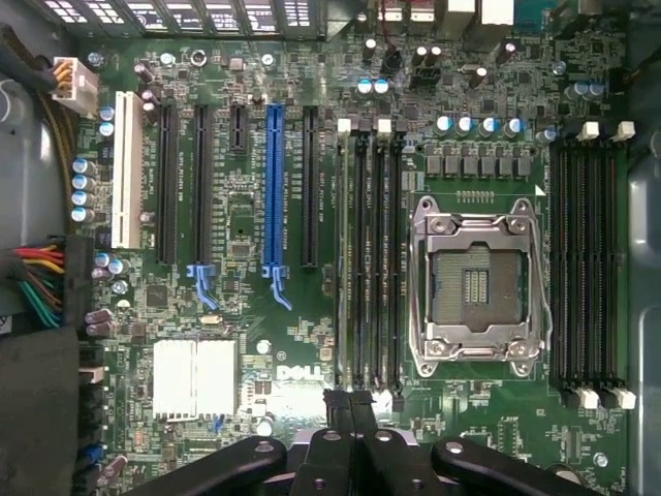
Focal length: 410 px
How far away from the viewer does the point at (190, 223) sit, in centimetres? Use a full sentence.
The point at (190, 223) has a depth from the camera of 23.4 cm.
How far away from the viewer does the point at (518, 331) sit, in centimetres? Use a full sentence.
The point at (518, 331) has a depth from the camera of 23.0 cm.
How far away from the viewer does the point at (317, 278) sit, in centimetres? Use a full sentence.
The point at (317, 278) has a depth from the camera of 23.4 cm.
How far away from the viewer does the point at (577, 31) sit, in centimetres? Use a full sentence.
The point at (577, 31) has a depth from the camera of 23.3 cm.
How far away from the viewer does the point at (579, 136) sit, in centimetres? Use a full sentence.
The point at (579, 136) has a depth from the camera of 22.6 cm.
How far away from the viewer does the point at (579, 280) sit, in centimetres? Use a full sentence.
The point at (579, 280) has a depth from the camera of 23.2 cm.
